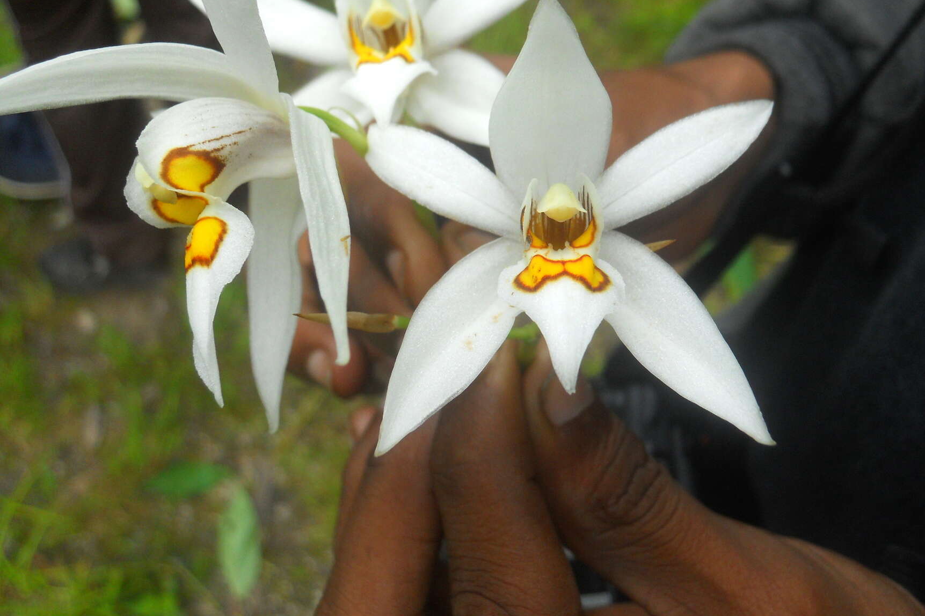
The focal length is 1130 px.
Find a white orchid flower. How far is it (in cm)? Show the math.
Position in the image: (561, 236)
Edge pixels: (561, 381), (564, 12)
Span in the image = √((564 − 561)² + (381 − 12)²) = 369 px
Physical span ≈ 6.0 cm
Distance = focal length × physical span / span in the image = 1130 × 6.0 / 369 = 18.4 cm
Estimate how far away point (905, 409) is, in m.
0.256
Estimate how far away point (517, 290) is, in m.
0.182
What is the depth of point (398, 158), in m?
0.187
